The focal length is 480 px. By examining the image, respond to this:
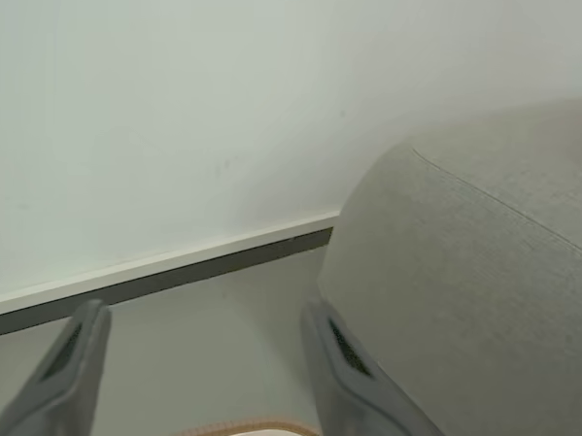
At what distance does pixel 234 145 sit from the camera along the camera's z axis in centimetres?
70.3

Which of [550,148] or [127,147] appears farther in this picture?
[127,147]

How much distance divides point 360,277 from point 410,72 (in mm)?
419

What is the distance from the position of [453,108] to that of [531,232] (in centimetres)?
55.9

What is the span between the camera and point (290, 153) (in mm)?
778

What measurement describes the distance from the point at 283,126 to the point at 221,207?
0.15 m

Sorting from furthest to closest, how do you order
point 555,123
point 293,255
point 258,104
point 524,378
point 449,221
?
point 293,255 → point 258,104 → point 555,123 → point 449,221 → point 524,378

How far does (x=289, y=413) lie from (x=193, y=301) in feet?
0.80

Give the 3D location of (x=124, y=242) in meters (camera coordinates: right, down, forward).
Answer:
(-0.243, 0.033, 0.673)

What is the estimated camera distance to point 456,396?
18.94 inches

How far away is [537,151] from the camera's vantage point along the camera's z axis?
0.51 meters

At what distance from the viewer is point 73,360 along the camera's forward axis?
8.2 centimetres

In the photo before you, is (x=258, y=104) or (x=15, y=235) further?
(x=258, y=104)

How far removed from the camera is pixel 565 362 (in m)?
0.40

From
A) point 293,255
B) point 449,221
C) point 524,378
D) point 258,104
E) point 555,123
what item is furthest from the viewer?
point 293,255

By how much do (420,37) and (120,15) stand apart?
477mm

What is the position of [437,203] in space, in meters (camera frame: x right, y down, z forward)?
(0.137, -0.012, 0.493)

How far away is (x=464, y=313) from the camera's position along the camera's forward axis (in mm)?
461

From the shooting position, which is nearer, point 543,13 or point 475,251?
point 475,251

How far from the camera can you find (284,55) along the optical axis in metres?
0.68

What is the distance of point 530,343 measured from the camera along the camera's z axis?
419 millimetres

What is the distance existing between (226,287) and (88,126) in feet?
1.18

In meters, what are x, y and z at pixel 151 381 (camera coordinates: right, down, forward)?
(-0.187, 0.221, 0.605)
